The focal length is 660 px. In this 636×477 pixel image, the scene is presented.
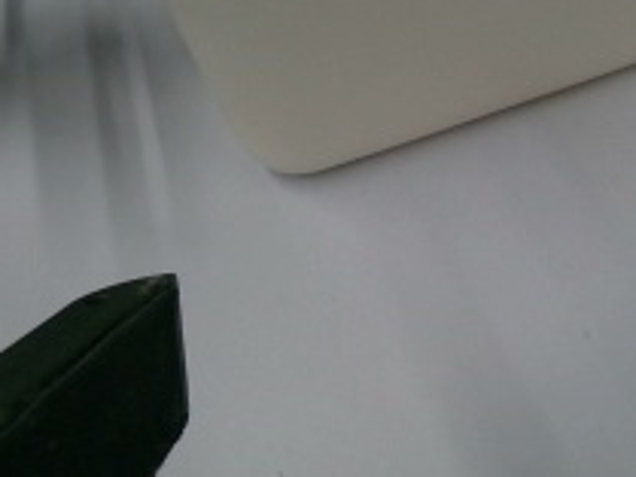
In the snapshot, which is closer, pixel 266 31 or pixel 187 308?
pixel 266 31

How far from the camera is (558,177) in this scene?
294 mm

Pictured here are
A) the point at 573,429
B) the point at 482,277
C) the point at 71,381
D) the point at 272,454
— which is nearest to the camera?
the point at 71,381

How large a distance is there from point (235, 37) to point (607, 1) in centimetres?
16.0

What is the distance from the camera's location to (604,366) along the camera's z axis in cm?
23.6

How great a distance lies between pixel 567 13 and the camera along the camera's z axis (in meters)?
0.27

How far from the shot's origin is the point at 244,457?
25.2 centimetres

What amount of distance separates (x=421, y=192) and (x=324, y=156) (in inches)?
1.88

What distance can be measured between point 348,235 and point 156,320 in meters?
0.22

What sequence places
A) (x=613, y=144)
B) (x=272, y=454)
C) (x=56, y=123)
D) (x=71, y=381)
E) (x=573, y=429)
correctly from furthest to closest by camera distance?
(x=56, y=123)
(x=613, y=144)
(x=272, y=454)
(x=573, y=429)
(x=71, y=381)

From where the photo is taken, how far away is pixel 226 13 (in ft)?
0.80

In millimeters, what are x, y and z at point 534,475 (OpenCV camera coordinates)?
(75, 83, 220)

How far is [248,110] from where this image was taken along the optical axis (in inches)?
11.24

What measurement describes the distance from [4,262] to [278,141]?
5.58 inches

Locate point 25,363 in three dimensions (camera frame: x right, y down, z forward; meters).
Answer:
(-0.029, 0.013, 0.073)

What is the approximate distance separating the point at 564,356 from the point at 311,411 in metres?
0.10

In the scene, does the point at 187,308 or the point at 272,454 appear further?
the point at 187,308

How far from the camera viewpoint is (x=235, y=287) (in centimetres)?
29.9

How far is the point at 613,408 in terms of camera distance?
0.23m

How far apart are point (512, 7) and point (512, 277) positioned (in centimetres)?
11.2

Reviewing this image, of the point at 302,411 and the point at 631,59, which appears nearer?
the point at 302,411

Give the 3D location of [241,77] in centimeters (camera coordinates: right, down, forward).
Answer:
(-2.8, -6.3, 27.0)

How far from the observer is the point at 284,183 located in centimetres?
32.8
